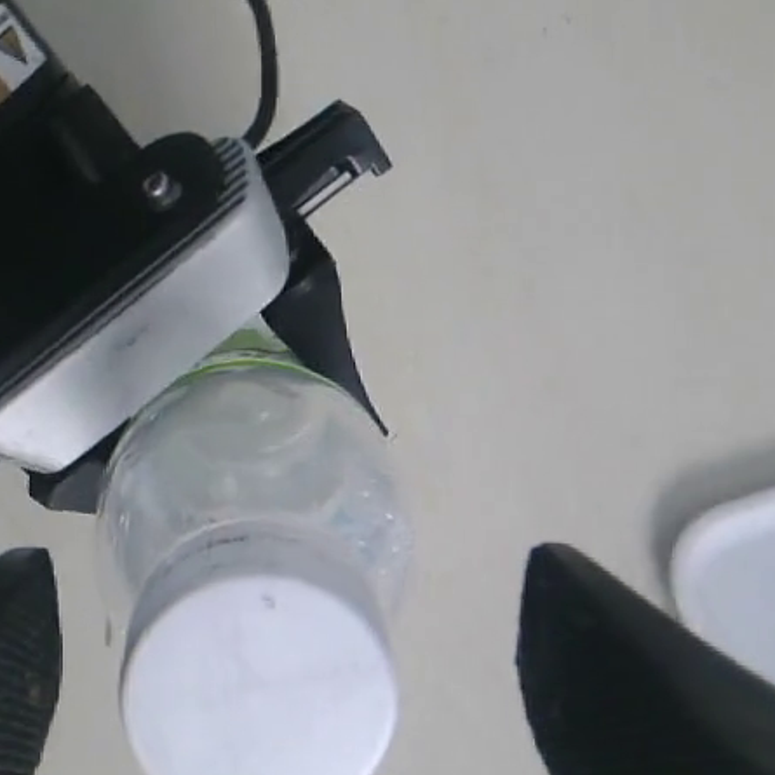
1. If a hook dragged the tray near 774,563 horizontally until it lined up with the picture's centre, would it move right or left?
Left.
2. Suppose a sheet of paper hides the photo's left half. Would most of the tray near 774,563 be hidden?
No.
